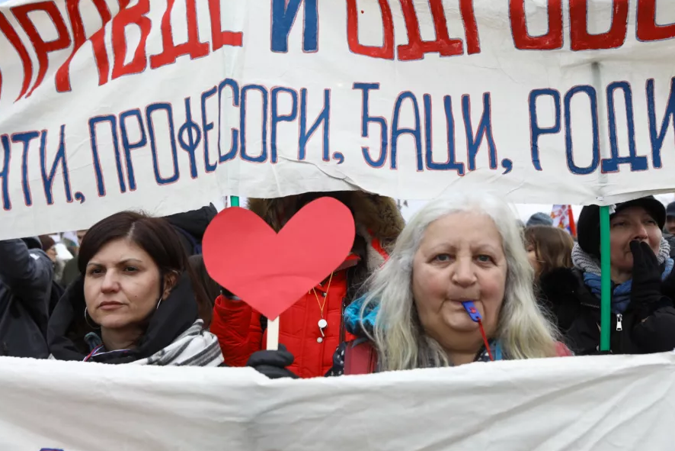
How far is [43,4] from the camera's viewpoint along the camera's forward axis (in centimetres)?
238

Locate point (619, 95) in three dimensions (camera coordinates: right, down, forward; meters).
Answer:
(0.85, -0.39, 2.11)

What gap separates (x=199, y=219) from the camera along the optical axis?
3648mm

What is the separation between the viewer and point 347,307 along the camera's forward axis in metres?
2.02

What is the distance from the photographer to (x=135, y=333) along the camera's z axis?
2.18 meters

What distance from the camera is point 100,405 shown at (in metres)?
1.62

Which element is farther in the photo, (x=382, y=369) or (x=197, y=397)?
(x=382, y=369)

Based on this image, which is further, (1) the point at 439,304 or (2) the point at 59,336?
(2) the point at 59,336

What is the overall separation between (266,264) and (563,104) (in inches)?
42.4

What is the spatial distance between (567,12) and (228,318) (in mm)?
1415

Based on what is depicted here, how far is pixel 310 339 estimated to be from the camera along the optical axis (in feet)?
7.41

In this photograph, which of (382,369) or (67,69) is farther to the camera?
(67,69)

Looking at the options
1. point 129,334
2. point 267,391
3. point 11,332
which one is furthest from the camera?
point 11,332

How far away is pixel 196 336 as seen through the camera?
2.09 meters

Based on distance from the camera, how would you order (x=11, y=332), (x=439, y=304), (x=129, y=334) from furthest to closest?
1. (x=11, y=332)
2. (x=129, y=334)
3. (x=439, y=304)

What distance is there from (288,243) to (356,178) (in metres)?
0.51

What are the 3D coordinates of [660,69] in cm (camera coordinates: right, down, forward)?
(97, -47, 210)

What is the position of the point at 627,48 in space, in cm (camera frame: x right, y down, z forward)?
(87, -53, 210)

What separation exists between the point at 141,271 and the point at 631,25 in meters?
1.67

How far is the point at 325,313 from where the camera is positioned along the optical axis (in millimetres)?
2288

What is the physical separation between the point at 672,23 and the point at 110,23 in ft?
5.86

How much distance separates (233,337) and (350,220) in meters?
0.86

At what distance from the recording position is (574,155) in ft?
6.85
